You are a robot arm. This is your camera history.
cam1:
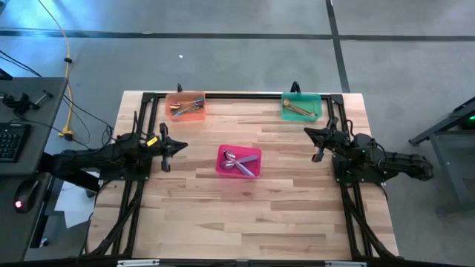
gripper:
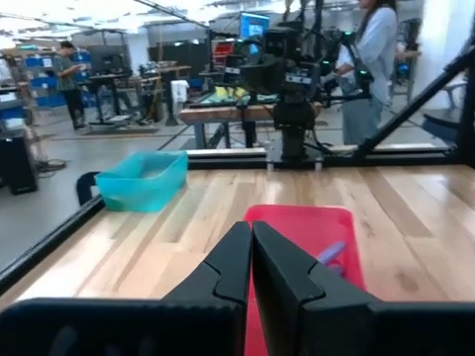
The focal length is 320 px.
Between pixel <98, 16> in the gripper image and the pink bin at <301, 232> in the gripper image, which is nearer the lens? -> Pretty sure it's the pink bin at <301, 232> in the gripper image.
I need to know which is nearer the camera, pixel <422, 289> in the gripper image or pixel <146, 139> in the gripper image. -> pixel <422, 289> in the gripper image
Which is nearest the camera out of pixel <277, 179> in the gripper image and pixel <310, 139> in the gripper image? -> Pixel <277, 179> in the gripper image, it seems.
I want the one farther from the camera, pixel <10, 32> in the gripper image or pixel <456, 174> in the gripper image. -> That's pixel <10, 32> in the gripper image.
